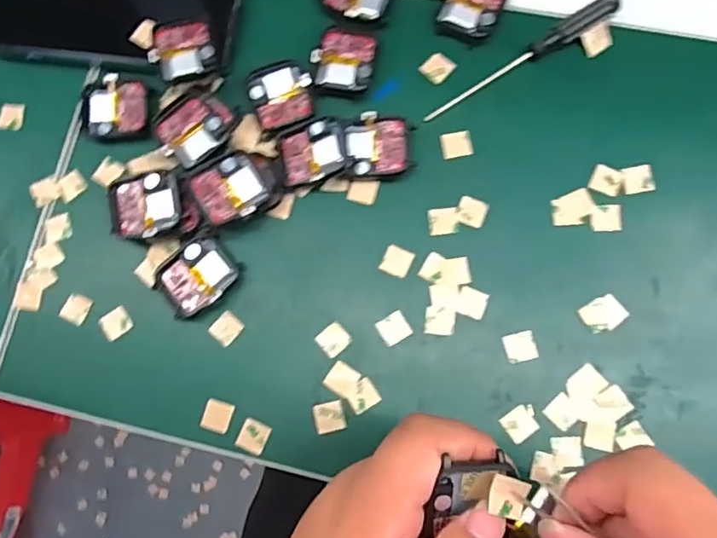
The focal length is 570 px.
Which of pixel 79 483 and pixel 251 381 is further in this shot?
pixel 79 483

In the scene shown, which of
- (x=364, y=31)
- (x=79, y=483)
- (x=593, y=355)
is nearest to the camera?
(x=593, y=355)

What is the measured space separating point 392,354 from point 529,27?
0.214 metres

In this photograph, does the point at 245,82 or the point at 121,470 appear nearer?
the point at 245,82

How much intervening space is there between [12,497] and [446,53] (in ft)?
3.104

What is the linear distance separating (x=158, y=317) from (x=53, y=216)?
0.094m

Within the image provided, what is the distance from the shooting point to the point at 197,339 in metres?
0.326

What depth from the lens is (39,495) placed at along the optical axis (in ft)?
3.199

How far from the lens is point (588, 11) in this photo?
1.121ft

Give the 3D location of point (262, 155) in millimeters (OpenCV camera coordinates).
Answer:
(-57, -67, 332)

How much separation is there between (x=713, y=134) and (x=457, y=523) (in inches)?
10.75

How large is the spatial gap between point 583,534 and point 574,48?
10.70 inches

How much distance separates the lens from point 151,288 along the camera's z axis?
1.077 ft

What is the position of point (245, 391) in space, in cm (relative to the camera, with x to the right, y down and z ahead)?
(-6.4, 7.0, 32.1)

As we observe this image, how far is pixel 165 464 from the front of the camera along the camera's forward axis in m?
1.000

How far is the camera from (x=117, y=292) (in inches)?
13.10

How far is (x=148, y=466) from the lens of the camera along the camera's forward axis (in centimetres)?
99.8

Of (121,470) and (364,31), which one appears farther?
(121,470)

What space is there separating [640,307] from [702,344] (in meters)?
0.036

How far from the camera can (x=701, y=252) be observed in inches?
12.96

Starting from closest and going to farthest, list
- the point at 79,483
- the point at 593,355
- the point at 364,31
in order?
the point at 593,355 → the point at 364,31 → the point at 79,483

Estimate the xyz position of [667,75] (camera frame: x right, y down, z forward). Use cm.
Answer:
(18.2, -11.5, 34.3)

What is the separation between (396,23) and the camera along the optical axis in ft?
1.155
